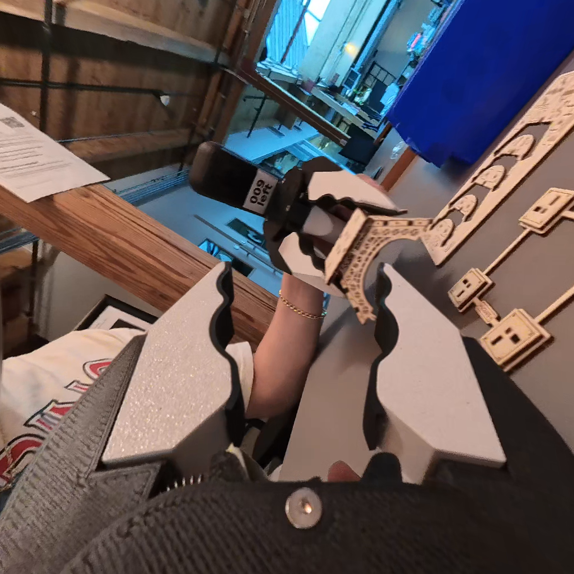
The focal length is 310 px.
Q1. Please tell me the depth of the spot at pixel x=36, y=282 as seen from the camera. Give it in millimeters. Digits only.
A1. 3655

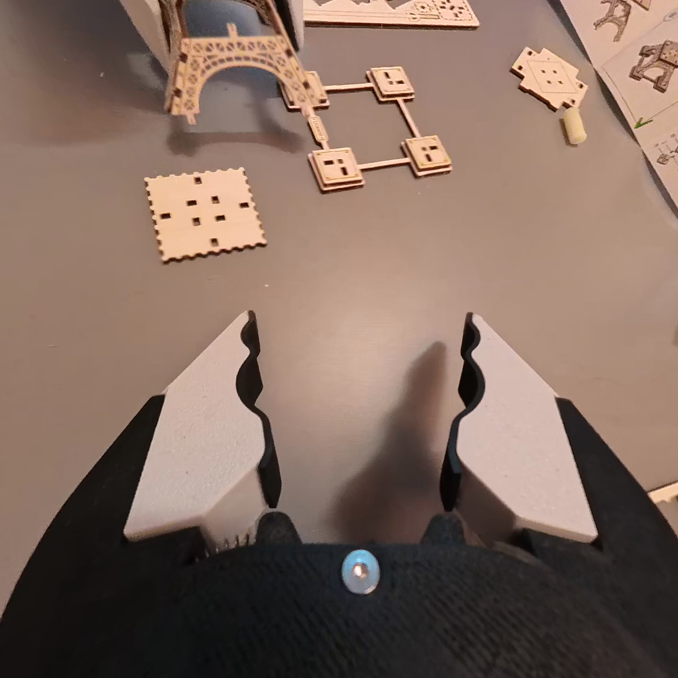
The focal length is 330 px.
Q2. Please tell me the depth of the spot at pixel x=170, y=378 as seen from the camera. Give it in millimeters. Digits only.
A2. 143

